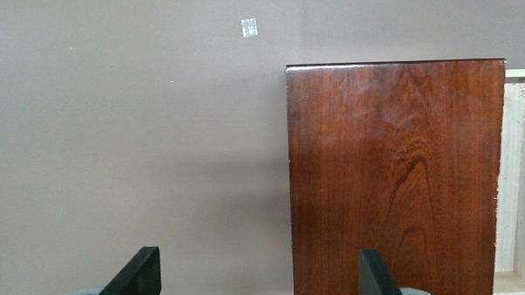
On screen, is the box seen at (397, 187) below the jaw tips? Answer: No.
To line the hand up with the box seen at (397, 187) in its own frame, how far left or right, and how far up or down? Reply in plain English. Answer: The sideways and vertical offset from the gripper's axis to the box seen at (397, 187) is 15.0 centimetres to the right and 3.0 centimetres down.
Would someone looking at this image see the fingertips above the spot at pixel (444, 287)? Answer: Yes.
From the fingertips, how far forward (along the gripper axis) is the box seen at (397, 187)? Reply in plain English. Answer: In the pointing direction, the distance still to close between the jaws and the box seen at (397, 187) is 24.3 centimetres.
